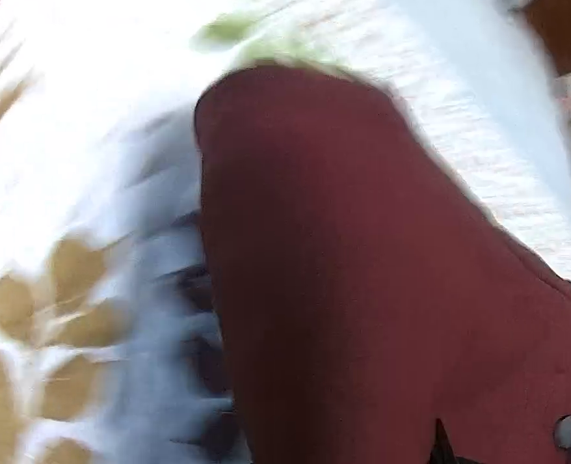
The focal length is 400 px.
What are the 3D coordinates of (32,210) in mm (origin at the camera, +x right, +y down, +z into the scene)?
(-83, -12, 112)

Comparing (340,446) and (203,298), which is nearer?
(340,446)

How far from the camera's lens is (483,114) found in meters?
0.484

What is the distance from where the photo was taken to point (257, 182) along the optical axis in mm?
116

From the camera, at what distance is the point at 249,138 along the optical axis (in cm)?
12.3

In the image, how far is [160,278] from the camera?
138 millimetres

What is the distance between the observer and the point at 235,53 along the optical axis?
0.210m

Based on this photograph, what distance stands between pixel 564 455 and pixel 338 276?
0.233m

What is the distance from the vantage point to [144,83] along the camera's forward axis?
0.160m

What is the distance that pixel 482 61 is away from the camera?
0.593 m

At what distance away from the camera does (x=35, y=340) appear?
100 millimetres

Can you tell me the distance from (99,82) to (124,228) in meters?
0.064

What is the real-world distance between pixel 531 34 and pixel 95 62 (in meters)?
1.787

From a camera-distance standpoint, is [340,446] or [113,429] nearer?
[340,446]

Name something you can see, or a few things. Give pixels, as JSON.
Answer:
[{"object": "maroon pants", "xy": [354, 286]}]

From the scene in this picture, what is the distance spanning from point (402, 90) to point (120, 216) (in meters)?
0.293

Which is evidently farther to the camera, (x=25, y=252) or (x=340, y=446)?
(x=25, y=252)

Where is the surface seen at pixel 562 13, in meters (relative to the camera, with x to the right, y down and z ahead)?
(1.080, -1.046, 1.235)
